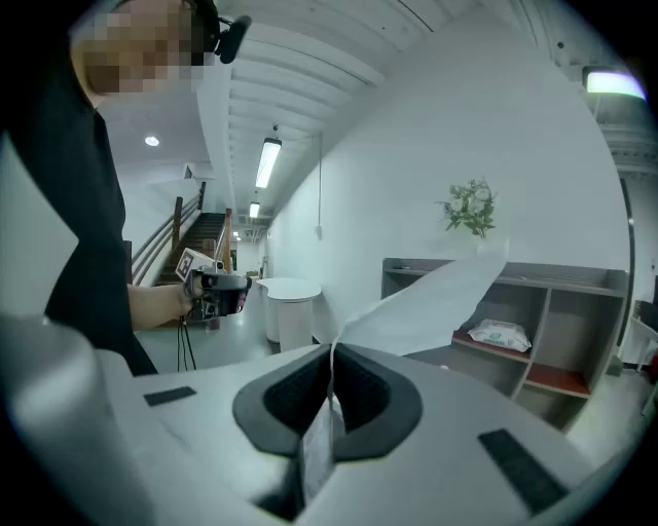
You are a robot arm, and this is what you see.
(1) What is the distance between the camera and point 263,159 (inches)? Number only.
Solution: 60.1
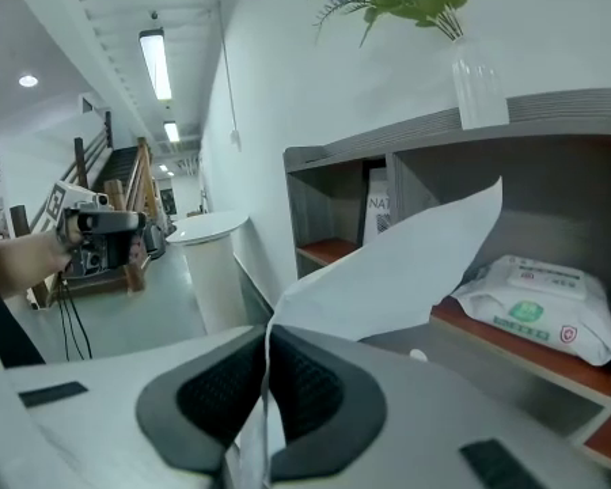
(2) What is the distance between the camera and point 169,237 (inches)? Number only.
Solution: 38.7
